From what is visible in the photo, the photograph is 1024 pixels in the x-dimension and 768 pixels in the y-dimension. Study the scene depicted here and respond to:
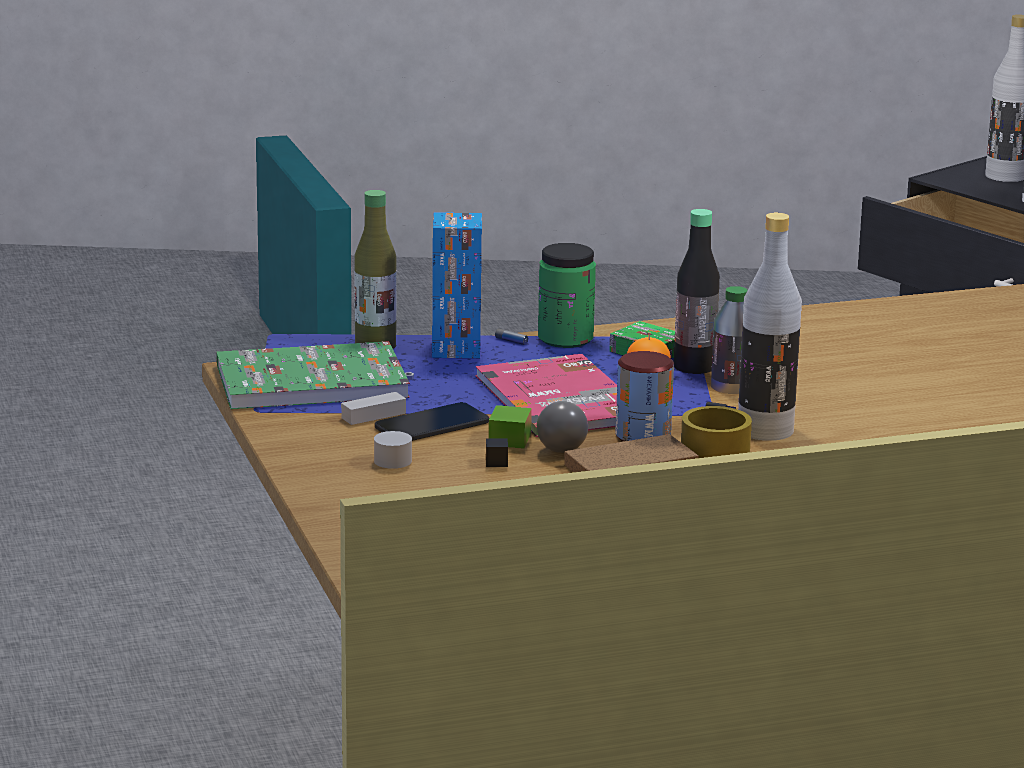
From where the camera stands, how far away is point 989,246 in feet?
14.51

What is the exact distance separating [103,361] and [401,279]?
89.8 centimetres

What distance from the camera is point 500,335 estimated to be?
3.73m

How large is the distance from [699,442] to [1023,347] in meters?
0.69

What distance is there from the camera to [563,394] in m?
3.49

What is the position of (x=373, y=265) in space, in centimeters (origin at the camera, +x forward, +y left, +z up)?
(362.8, 19.7, 16.9)

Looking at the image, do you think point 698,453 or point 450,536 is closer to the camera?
point 450,536

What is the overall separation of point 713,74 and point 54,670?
265.1 cm

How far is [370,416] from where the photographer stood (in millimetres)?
3428

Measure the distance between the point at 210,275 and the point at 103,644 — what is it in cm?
202.8

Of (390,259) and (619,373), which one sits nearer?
(619,373)

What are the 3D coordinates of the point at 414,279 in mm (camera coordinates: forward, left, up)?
(6406, 245, 263)

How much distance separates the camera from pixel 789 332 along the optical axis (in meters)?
3.34

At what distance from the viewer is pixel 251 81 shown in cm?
642.4

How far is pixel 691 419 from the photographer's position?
3355 millimetres

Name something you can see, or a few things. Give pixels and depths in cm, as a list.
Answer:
- block [373,408]: 342.7 cm

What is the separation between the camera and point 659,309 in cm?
622.7

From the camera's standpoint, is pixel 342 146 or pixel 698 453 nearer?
pixel 698 453
